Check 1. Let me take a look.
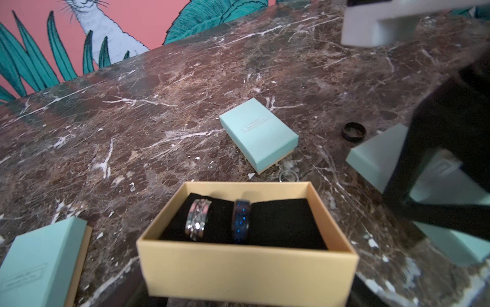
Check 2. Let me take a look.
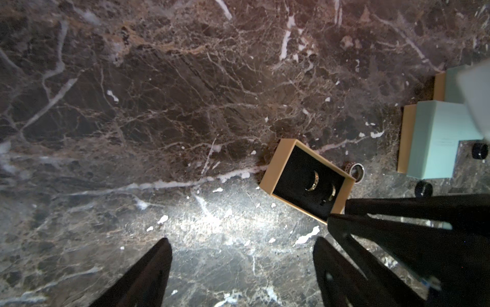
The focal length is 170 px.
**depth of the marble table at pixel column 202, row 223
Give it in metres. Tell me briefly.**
Depth: 0.152 metres.

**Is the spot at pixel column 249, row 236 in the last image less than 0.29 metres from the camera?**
yep

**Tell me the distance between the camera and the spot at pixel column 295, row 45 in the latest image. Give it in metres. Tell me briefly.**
Looks like 0.162 metres.

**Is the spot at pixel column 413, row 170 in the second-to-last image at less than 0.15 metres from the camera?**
yep

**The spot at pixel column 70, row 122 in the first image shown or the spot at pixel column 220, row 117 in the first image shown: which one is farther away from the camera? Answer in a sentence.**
I'd go with the spot at pixel column 70, row 122 in the first image shown.

